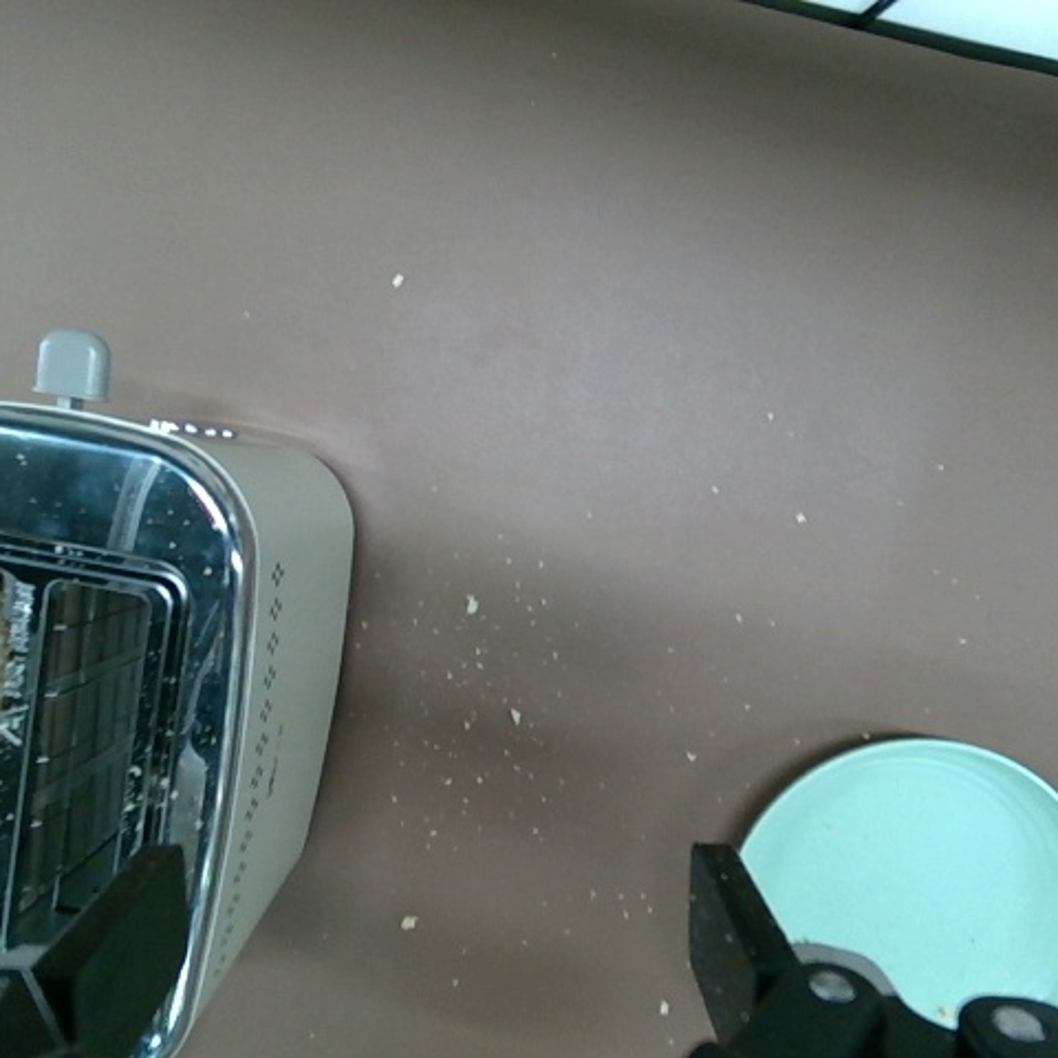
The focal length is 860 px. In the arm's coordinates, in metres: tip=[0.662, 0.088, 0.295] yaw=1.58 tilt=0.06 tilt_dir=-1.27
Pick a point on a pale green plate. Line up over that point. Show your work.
Pale green plate: at (931, 858)
Going straight down, the gripper lands at: (508, 595)
Gap right in the image ≈ 0.227 m
Gap up in the image ≈ -0.145 m
Image right, in the arm's axes = (cos(yaw), sin(yaw)) = (cos(1.58), sin(1.58)) = (-0.009, 1.000)
Image up, in the arm's axes = (-sin(yaw), cos(yaw)) = (-1.000, -0.009)
Move = gap right × image right + gap up × image up = 0.227 × (-0.009, 1.000) + (-0.145) × (-1.000, -0.009) = (0.143, 0.228) m
Goal = tip + move = (0.662, 0.088) + (0.143, 0.228) = (0.805, 0.316) m
Distance to move = √(0.143² + 0.228²) = 0.269 m
Lined up already (within 0.02 m)? 0.269 ≥ 0.02, so no
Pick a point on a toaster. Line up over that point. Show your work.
Toaster: at (166, 556)
Going straight down, the gripper lands at: (508, 595)
Gap right in the image ≈ -0.105 m
Gap up in the image ≈ 0.046 m
Image right, in the arm's axes = (cos(yaw), sin(yaw)) = (cos(1.58), sin(1.58)) = (-0.009, 1.000)
Image up, in the arm's axes = (-sin(yaw), cos(yaw)) = (-1.000, -0.009)
Move = gap right × image right + gap up × image up = -0.105 × (-0.009, 1.000) + 0.046 × (-1.000, -0.009) = (-0.045, -0.105) m
Goal = tip + move = (0.662, 0.088) + (-0.045, -0.105) = (0.617, -0.017) m
Distance to move = √((-0.045)² + (-0.105)²) = 0.114 m
Lined up already (within 0.02 m)? 0.114 ≥ 0.02, so no
